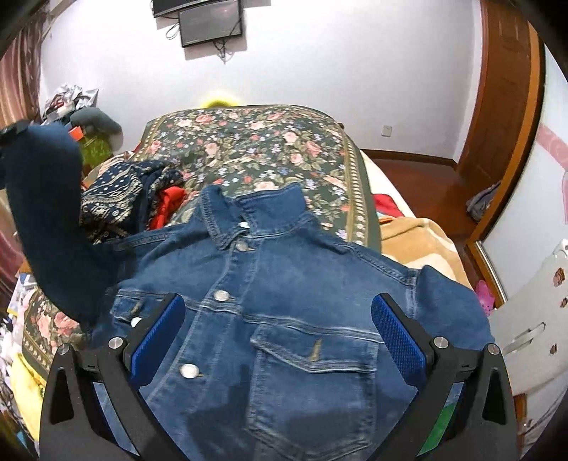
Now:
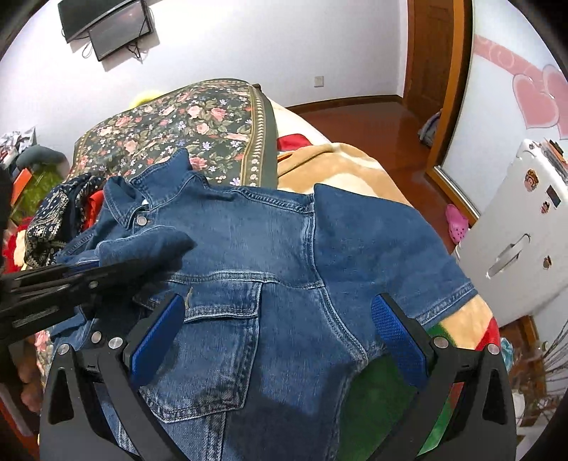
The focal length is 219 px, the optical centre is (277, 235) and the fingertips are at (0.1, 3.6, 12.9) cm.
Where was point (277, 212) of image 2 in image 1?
[383, 277]
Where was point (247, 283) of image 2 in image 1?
[367, 342]
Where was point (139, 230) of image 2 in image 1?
[239, 256]
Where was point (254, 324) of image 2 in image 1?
[371, 378]
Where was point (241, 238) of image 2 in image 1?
[353, 295]
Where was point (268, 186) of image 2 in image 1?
[374, 249]
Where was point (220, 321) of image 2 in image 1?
[346, 373]
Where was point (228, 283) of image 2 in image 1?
[352, 340]
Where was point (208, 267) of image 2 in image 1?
[329, 320]
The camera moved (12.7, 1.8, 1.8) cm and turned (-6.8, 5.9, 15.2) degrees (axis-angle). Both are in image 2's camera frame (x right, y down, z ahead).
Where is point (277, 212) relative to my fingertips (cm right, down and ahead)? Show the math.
Same point in image 1: (383, 277)
Lens distortion: too large to triangulate
Depth by eye ≈ 27.5 cm
Right of the camera = (x - centre x) * depth / focal length = (277 - 277) * 27.5 / 219 = 0.0 cm
Down from the camera = (y - centre y) * depth / focal length = (212 - 235) * 27.5 / 219 = -2.9 cm
From the fingertips = (right, down, depth) - fingertips = (0.0, -2.9, 27.5) - (0.1, 3.6, 12.9) = (-0.1, -6.5, 14.6) cm
Would closing now pinch that exact spot? no
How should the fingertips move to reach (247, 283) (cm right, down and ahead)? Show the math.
Same point in image 1: (367, 342)
Lens distortion: too large to triangulate
Depth by eye ≈ 20.4 cm
Right of the camera ≈ -2.9 cm
Down from the camera ≈ 4.6 cm
From the fingertips = (right, down, depth) - fingertips = (-2.9, 4.6, 20.4) - (0.1, 3.6, 12.9) = (-3.0, 1.0, 7.5) cm
Would closing now pinch that exact spot? no
